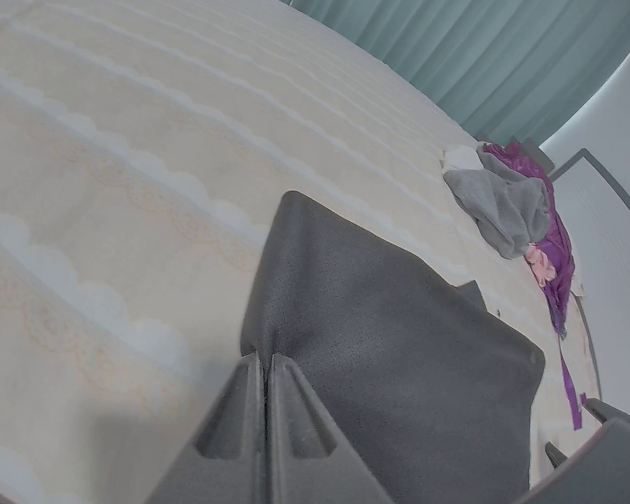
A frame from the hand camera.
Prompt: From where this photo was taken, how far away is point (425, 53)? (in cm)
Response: 108.4 cm.

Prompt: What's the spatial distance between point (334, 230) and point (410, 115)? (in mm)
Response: 502 mm.

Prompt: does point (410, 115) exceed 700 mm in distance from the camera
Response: No.

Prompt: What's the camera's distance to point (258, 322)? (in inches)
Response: 4.3 in.

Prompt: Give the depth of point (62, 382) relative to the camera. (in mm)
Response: 56 mm.

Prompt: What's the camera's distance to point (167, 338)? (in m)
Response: 0.088 m.

